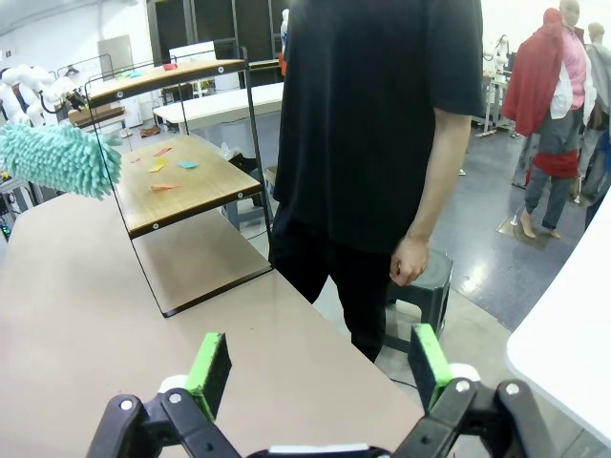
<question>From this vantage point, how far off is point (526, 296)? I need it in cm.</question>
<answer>159.7 centimetres or so.</answer>
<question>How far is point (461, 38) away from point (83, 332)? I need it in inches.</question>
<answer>29.7 inches</answer>
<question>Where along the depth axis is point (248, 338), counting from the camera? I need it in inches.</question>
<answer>That's 18.4 inches.</answer>
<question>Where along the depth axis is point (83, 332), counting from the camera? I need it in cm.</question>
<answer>Approximately 47.3 centimetres.</answer>
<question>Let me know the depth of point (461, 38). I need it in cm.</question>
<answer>Roughly 41.4 centimetres.</answer>
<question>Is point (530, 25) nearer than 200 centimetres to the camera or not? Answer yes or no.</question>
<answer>no</answer>
